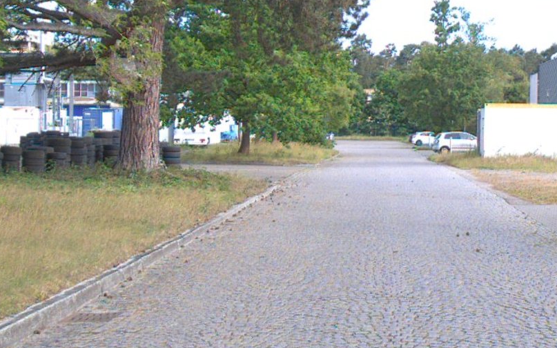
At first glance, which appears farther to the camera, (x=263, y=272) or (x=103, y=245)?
(x=103, y=245)

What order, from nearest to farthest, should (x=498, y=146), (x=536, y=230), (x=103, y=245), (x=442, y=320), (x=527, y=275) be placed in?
(x=442, y=320) < (x=527, y=275) < (x=103, y=245) < (x=536, y=230) < (x=498, y=146)

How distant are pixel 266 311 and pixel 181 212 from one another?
8.75 m

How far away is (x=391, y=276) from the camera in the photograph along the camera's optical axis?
12415 mm

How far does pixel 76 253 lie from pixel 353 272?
3179 millimetres

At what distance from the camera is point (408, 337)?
875cm

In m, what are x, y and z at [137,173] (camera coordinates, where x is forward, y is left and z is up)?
(27.86, 3.47, 0.02)

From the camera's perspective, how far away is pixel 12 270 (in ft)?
36.1

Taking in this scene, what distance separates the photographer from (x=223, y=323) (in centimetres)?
957

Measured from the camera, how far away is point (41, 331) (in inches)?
371

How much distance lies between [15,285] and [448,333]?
12.7ft

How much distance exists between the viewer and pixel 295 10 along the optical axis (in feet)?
107

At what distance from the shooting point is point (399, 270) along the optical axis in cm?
1296

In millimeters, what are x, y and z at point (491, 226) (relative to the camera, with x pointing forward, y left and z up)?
(19108, -3689, -874)

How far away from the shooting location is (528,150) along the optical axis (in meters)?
51.7

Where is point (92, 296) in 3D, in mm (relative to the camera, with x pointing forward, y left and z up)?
(11114, 1799, -1136)

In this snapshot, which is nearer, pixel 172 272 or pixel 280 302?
pixel 280 302

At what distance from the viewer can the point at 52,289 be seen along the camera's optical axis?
10.7 metres

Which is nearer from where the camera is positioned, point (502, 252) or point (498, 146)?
point (502, 252)

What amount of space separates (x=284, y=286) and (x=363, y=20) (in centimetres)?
2131

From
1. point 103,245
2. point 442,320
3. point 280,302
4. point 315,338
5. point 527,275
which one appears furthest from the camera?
point 103,245

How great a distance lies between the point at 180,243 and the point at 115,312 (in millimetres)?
5308

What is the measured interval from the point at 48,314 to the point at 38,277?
1.33 m
